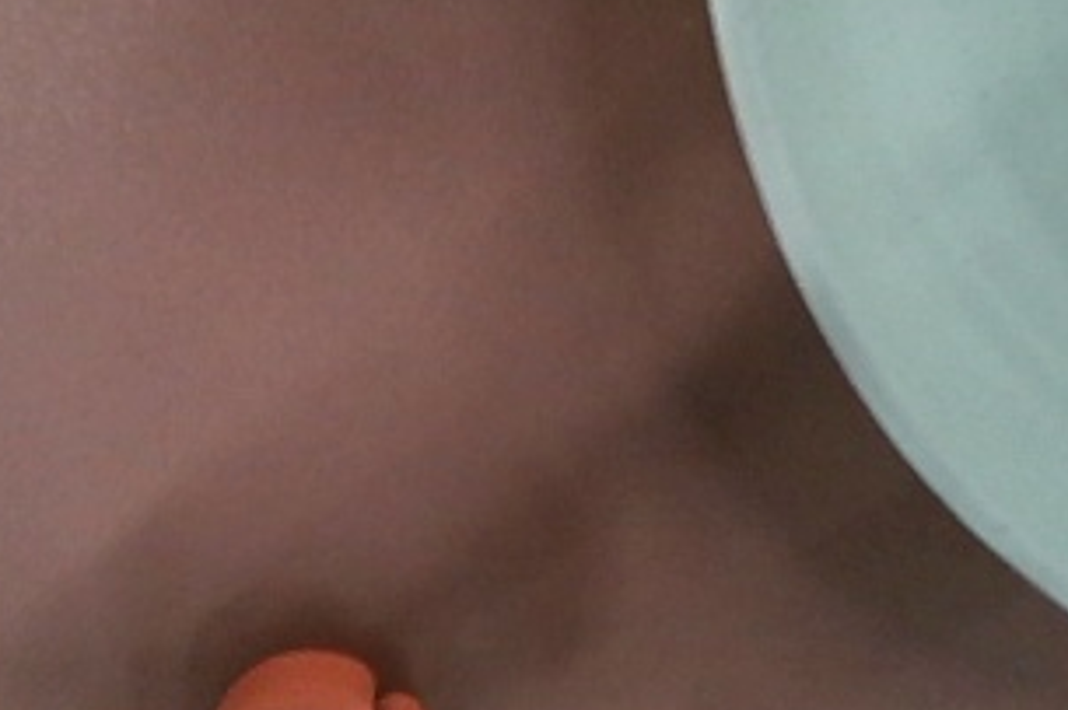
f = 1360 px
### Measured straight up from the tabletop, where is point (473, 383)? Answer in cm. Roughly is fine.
0 cm

